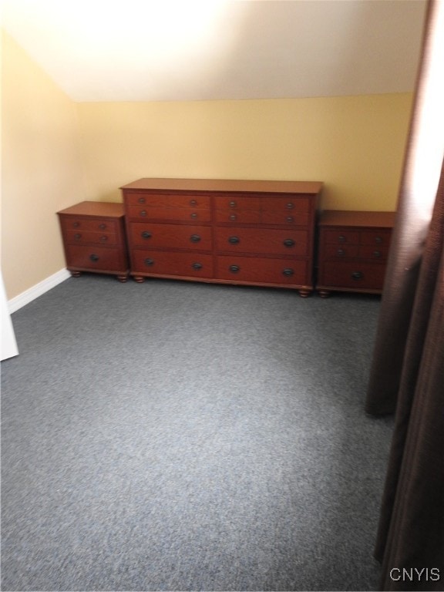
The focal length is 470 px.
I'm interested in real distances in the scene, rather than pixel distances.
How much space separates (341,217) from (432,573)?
2.44 meters

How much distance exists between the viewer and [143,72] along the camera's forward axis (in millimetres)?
3166

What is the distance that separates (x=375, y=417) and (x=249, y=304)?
1294 millimetres

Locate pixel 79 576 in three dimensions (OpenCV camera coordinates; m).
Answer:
(-0.43, 0.85, 1.41)

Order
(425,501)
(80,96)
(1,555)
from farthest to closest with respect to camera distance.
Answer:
(80,96), (1,555), (425,501)

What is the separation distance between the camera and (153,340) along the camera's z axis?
2.71 meters

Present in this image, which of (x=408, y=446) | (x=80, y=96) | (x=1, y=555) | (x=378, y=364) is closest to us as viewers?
(x=408, y=446)

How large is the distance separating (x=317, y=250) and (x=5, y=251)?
2068 millimetres

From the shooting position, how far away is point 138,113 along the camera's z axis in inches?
138

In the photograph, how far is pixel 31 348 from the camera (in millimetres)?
2658

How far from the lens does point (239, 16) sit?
261 centimetres

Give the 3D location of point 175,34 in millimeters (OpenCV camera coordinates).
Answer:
(-280, -1570, 2803)

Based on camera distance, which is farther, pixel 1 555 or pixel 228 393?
pixel 228 393

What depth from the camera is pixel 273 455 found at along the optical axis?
72.4 inches

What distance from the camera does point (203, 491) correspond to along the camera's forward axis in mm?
1685

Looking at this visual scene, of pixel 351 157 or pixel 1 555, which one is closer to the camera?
pixel 1 555

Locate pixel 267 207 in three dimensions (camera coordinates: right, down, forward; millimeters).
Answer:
(300, -578, 3059)

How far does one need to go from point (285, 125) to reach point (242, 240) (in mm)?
871

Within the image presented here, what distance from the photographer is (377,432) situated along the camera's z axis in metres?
1.95

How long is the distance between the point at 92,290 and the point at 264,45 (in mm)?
1989

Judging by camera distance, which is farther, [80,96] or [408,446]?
[80,96]

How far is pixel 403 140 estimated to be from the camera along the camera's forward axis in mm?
3078

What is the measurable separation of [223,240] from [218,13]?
1.34 meters
